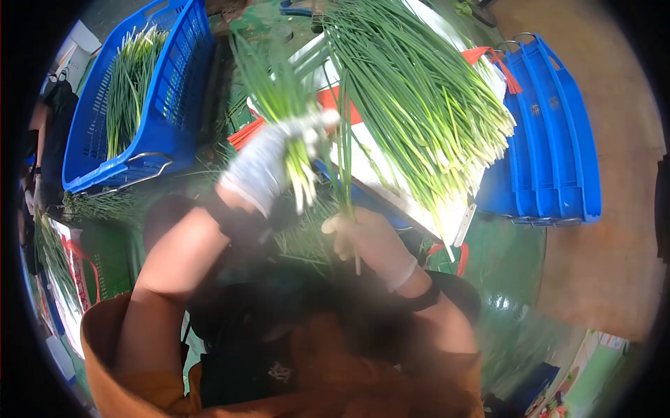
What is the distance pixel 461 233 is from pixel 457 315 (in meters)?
0.150

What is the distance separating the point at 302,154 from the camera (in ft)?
0.772

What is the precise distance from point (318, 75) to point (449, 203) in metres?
0.351

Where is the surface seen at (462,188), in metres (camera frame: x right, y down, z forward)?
(0.220, -0.042, 0.368)

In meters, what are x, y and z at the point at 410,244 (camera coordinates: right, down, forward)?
(0.221, 0.121, 0.718)

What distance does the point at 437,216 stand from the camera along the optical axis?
1.177 feet

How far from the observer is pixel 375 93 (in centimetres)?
34.6

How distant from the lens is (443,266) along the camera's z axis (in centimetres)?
76.9

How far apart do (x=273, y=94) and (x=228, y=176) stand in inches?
5.08

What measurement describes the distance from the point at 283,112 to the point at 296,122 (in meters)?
0.038

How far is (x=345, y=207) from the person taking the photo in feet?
0.910

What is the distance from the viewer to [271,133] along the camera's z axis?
0.665 feet

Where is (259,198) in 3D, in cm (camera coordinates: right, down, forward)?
(-9.0, -1.2, 20.6)

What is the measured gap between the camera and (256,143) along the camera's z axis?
7.82 inches

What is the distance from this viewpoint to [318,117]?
0.754 feet

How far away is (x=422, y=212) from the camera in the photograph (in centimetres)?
35.0

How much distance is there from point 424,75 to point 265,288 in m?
0.473
